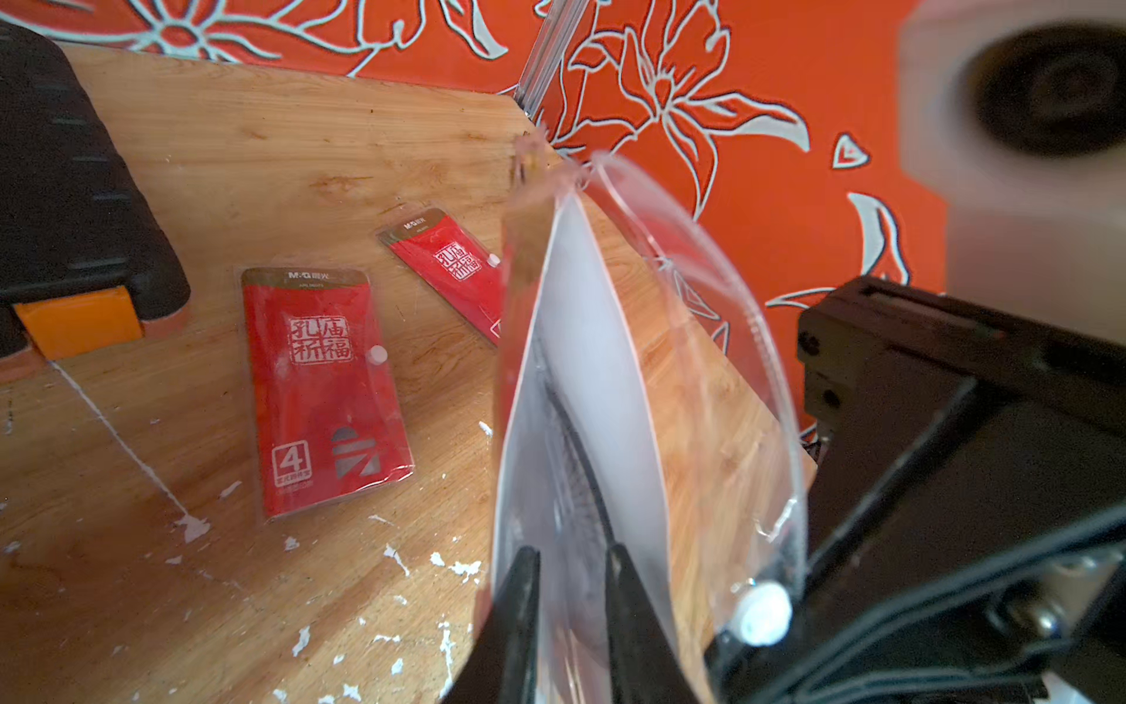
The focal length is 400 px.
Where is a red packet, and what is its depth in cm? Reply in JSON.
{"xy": [334, 448], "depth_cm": 24.1}
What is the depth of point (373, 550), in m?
0.233
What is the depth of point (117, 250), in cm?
19.5
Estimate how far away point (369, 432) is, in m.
0.256
